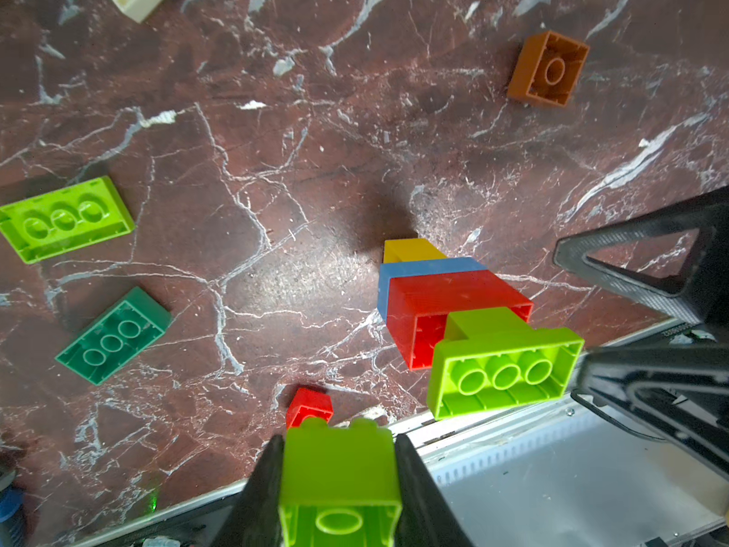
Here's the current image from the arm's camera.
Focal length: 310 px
the depth at the oblong lime brick @ (504, 374)?
A. 13.9 cm B. 26.2 cm
A.
the depth at point (223, 389)?
A. 238.2 cm B. 113.0 cm C. 25.4 cm D. 53.6 cm
C.
the depth at the orange brick @ (548, 69)?
A. 28.6 cm B. 20.4 cm
B.
the depth at point (468, 411)?
A. 6.5 cm B. 1.5 cm C. 13.7 cm D. 3.1 cm
C.
the depth at point (431, 58)?
A. 19.6 cm B. 10.2 cm
A.
the depth at the small lime lego brick @ (340, 477)?
A. 7.9 cm B. 12.6 cm
A.
I'd like the distance from the camera to point (582, 74).
A. 22.7 cm B. 6.5 cm C. 12.1 cm D. 42.4 cm
A.
